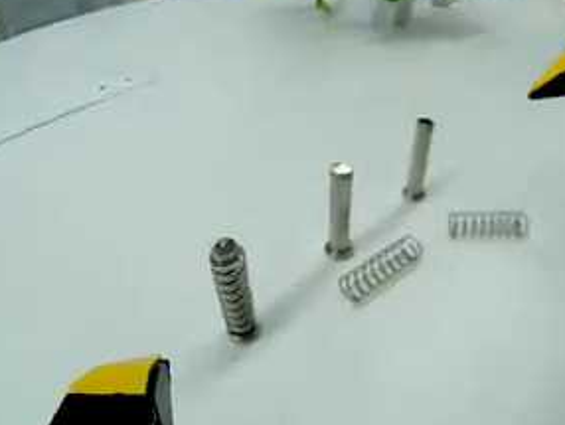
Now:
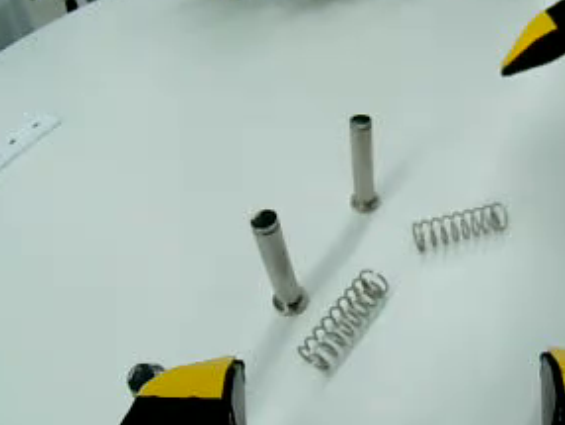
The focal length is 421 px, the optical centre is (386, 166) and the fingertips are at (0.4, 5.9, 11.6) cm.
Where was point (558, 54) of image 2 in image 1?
out of view
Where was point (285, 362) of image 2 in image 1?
[324, 291]
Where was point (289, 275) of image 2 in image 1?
[345, 227]
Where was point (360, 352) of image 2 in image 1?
[389, 297]
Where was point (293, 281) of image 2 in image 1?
[347, 233]
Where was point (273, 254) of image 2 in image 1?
[339, 202]
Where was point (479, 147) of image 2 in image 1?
[515, 171]
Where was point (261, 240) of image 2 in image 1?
[334, 184]
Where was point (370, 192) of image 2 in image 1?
[420, 186]
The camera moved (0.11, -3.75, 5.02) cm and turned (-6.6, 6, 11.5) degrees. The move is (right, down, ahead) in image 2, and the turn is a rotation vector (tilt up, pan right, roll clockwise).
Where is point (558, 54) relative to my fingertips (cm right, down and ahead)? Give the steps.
Match in image 1: out of view, so can't triangulate
Estimated depth ≈ 24.6 cm
Right of the camera ≈ 10.9 cm
Down from the camera ≈ -7.2 cm
From the fingertips = (right, down, depth) - fingertips = (10.9, -7.2, 24.6) - (0.4, 5.9, 11.6) = (10.5, -13.1, 13.0) cm
Would closing now pinch that exact spot? no
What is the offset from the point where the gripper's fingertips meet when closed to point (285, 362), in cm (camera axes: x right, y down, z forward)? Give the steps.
Match in image 1: (324, 291)
Lens distortion: too large to triangulate
Estimated depth ≈ 17.0 cm
Right of the camera ≈ -4.5 cm
Down from the camera ≈ 8.8 cm
From the fingertips = (right, down, depth) - fingertips = (-4.5, 8.8, 17.0) - (0.4, 5.9, 11.6) = (-4.9, 2.9, 5.4) cm
Would closing now pinch that exact spot? no
